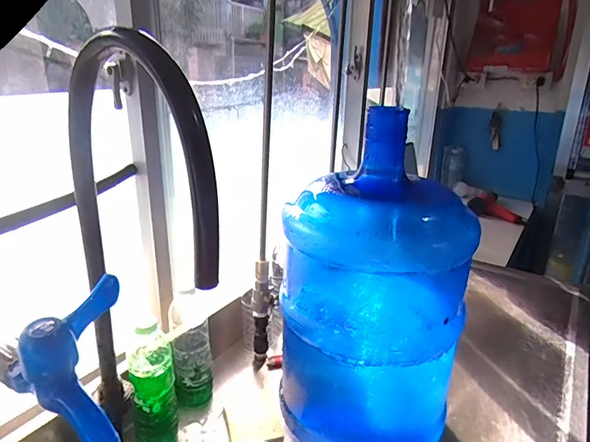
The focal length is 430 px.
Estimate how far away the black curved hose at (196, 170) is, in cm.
40.4
